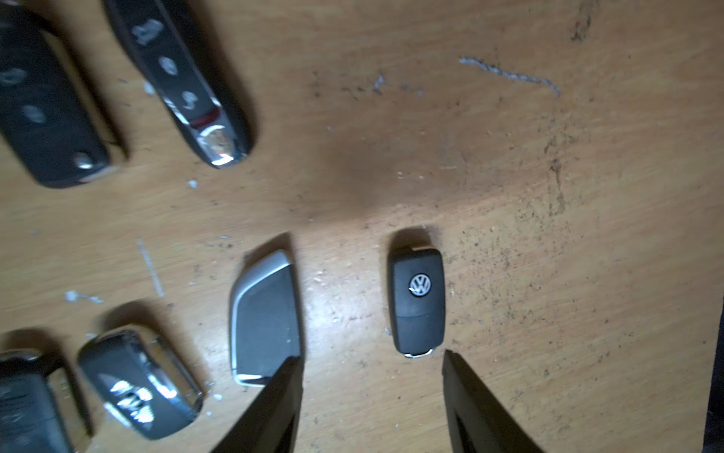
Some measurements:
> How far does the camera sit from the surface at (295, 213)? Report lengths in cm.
14.1
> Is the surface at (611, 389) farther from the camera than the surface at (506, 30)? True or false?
true
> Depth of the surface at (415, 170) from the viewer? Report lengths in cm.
14.6
